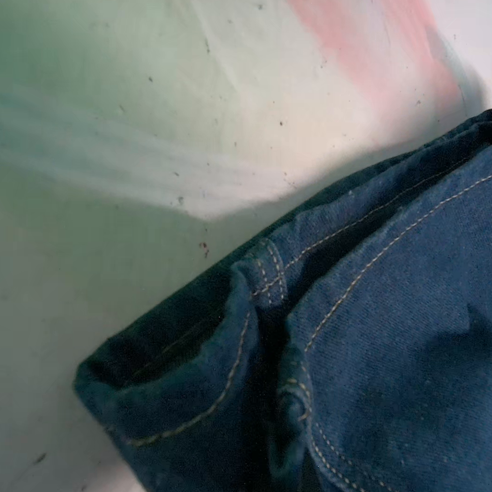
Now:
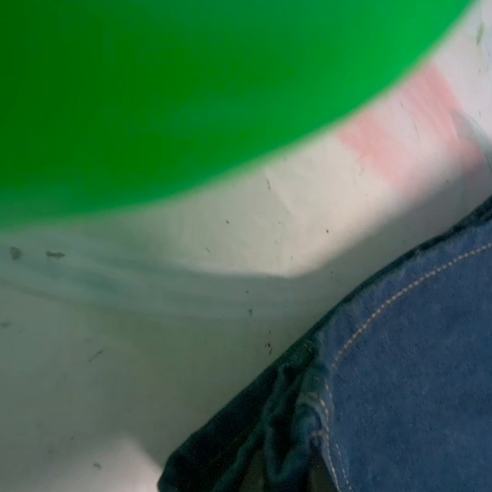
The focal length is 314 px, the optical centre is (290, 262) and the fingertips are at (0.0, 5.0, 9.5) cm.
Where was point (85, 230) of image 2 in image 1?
out of view
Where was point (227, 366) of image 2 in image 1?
[148, 262]
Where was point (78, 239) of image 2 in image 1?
out of view
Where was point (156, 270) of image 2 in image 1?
[42, 116]
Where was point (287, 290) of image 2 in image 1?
[229, 183]
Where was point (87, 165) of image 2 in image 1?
out of view
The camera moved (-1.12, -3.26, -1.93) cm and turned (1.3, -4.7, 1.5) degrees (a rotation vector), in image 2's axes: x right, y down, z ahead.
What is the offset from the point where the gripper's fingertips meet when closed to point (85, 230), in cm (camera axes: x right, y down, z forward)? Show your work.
Same point in image 1: out of view, so can't triangulate
Depth ≈ 9.3 cm
Right of the camera = (x - centre x) · depth / focal length = (85 - 290) · 9.3 / 314 = -6.1 cm
Down from the camera = (y - centre y) · depth / focal length = (230 - 262) · 9.3 / 314 = -0.9 cm
Offset = (right, down, depth) - fingertips = (-6.1, -0.9, 9.3) - (0.0, 5.0, 9.5) = (-6.1, -5.9, -0.2) cm
Would closing now pinch that exact spot? no
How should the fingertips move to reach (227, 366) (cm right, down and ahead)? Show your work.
Same point in image 1: (148, 262)
Lens distortion: small, but non-square pixels can throw off triangulation
Depth ≈ 11.5 cm
Right of the camera ≈ -2.3 cm
Down from the camera ≈ 3.6 cm
Offset = (right, down, depth) - fingertips = (-2.3, 3.6, 11.5) - (0.0, 5.0, 9.5) = (-2.3, -1.4, 2.0) cm
Would closing now pinch that exact spot? no
